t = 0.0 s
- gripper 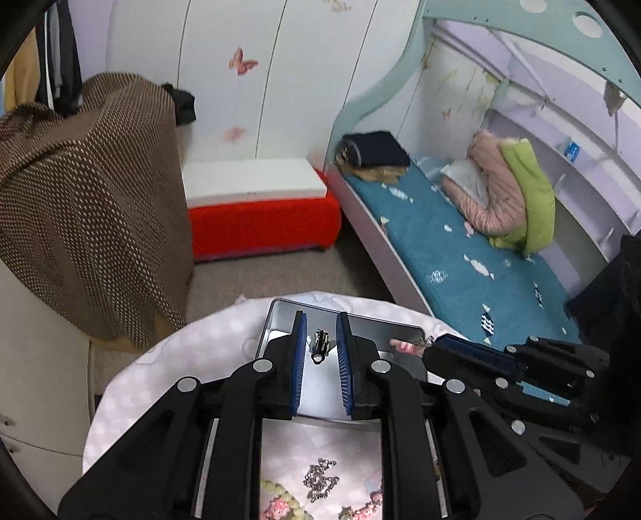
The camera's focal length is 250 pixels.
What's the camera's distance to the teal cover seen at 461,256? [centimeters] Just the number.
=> 89.1
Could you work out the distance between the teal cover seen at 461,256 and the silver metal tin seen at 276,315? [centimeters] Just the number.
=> 92.1
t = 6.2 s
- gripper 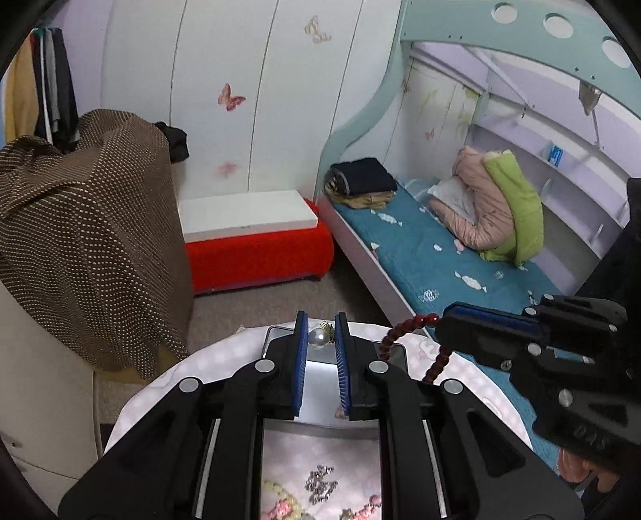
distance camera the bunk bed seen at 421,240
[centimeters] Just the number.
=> 107.4
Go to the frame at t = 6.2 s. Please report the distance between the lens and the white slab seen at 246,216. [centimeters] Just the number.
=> 104.1
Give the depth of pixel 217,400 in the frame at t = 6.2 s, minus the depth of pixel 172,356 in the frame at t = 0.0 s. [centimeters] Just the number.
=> -14.0
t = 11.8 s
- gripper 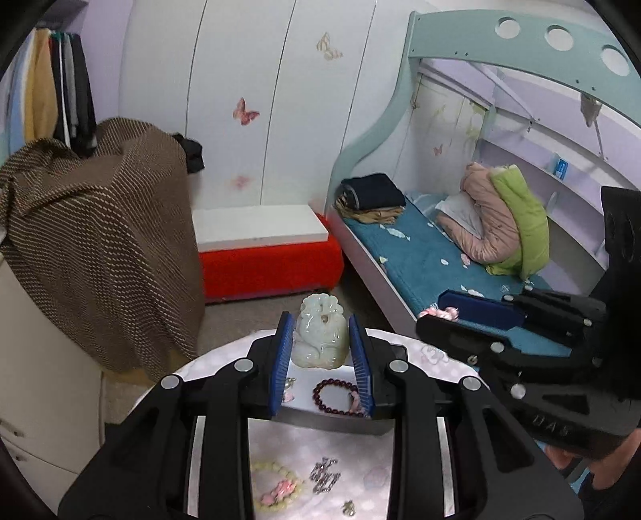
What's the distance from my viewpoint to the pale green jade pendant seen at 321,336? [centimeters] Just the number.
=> 12.1
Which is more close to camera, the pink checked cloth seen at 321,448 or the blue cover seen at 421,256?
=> pink checked cloth
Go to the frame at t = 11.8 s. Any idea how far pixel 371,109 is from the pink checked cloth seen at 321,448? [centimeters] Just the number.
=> 137.8
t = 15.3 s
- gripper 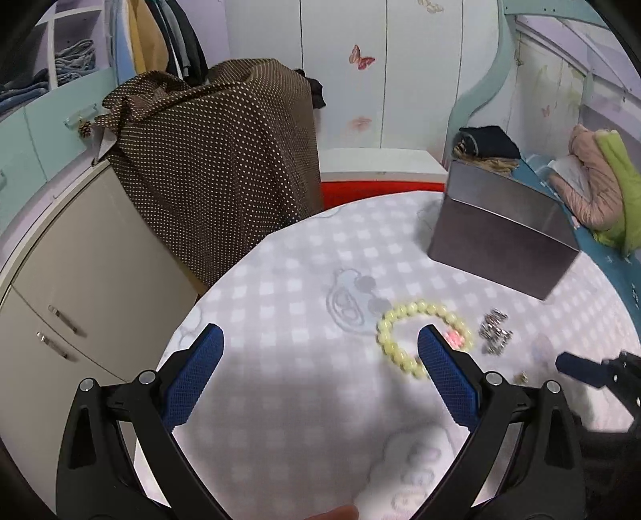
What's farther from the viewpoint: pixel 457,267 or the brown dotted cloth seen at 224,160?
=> brown dotted cloth seen at 224,160
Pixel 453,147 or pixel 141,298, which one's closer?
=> pixel 141,298
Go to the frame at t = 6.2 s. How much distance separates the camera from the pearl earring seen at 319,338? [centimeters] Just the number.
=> 12.6
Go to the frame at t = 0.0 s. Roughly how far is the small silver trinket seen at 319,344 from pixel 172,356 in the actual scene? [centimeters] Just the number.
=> 18.1
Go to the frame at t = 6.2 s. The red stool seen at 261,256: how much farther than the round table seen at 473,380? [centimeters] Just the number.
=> 79.2
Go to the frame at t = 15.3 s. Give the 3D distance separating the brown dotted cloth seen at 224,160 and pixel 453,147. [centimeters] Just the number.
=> 116.2
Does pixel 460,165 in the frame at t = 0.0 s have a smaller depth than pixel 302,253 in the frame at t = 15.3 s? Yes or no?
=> No.
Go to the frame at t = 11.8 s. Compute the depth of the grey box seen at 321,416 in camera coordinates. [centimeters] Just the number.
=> 19.3
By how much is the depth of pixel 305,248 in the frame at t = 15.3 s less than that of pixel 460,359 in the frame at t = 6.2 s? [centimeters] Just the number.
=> 7.2
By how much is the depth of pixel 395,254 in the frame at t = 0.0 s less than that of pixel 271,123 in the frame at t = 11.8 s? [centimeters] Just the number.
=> 16.8
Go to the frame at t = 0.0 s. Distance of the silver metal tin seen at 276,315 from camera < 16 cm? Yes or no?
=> No.
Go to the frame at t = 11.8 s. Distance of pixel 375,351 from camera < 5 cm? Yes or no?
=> No.
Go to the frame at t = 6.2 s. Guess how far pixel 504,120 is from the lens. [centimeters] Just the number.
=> 117.5
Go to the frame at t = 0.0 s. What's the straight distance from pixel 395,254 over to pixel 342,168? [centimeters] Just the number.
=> 53.3
